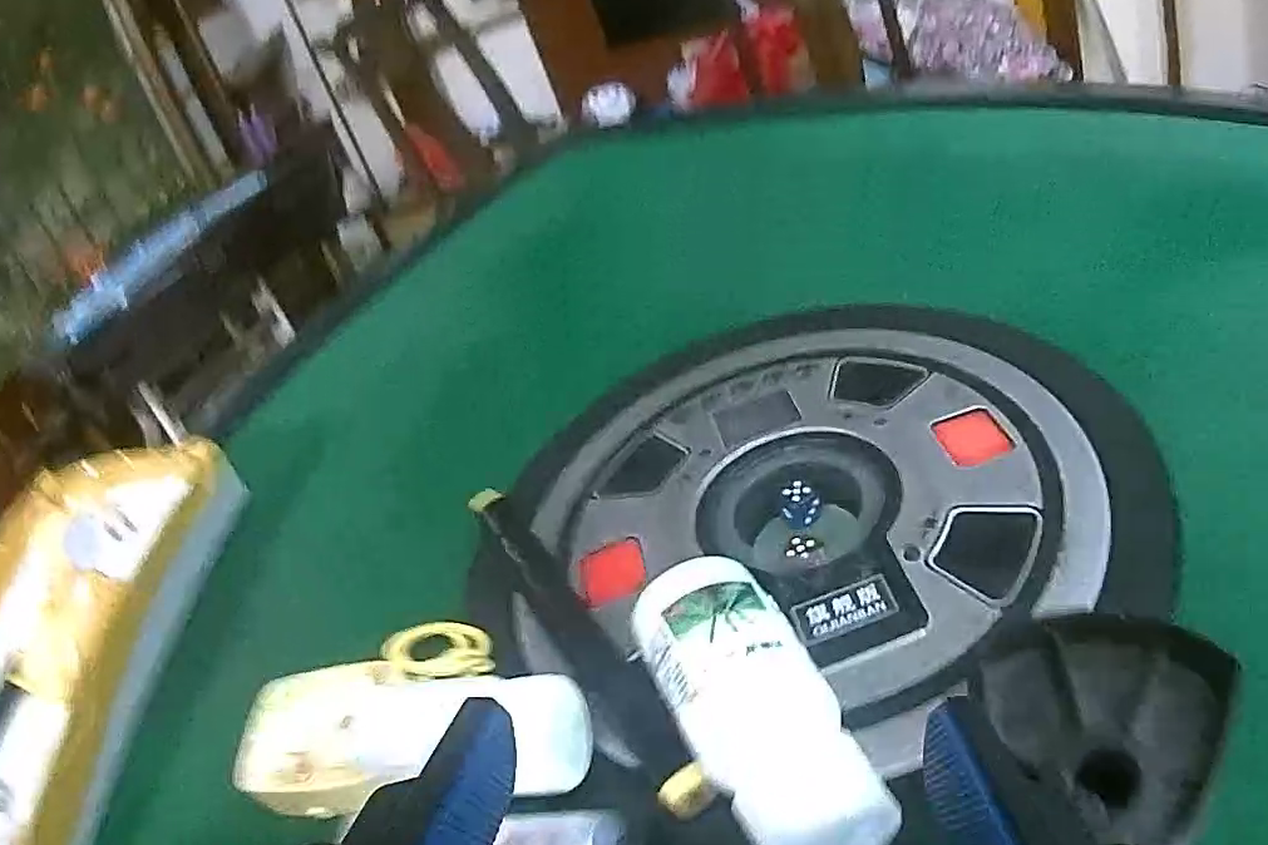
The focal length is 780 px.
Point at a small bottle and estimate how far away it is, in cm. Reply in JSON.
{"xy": [751, 701], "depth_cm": 14.8}
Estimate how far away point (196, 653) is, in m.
0.262
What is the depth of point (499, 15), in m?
2.031
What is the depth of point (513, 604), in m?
0.223
